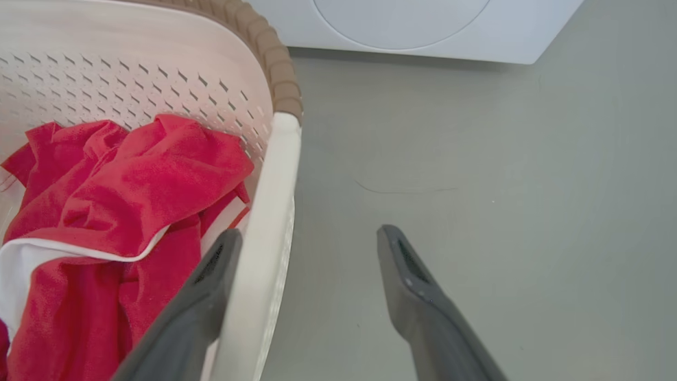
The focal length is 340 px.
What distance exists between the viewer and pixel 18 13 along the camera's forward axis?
143mm

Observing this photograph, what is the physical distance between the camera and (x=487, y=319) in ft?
0.757

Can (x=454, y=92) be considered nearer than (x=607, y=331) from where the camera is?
No

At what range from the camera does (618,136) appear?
0.274 metres

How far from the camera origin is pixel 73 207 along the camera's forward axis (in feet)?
0.509

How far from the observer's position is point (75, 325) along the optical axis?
15.4cm

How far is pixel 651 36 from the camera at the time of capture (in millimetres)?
301

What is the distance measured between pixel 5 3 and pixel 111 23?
49mm

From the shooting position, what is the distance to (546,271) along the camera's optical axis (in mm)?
240

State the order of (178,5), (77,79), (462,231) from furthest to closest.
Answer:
(462,231) > (77,79) > (178,5)

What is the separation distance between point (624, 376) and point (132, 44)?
339 millimetres

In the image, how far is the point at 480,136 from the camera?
280 millimetres

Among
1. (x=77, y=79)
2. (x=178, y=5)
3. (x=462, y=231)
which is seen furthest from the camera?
(x=462, y=231)

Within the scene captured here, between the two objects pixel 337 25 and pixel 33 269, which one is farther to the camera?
pixel 337 25

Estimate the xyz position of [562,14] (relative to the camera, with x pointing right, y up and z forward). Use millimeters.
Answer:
(152, 120, 248)

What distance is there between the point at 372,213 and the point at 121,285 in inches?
6.75

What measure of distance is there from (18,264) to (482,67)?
348mm

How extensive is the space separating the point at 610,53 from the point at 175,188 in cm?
35.0

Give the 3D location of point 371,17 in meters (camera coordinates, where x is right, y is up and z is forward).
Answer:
(0.024, 0.130, 0.265)

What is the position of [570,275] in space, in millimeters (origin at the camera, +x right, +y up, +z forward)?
(156, -58, 238)

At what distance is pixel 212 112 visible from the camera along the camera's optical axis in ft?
0.605

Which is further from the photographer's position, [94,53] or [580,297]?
[580,297]

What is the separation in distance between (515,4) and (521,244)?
0.540ft
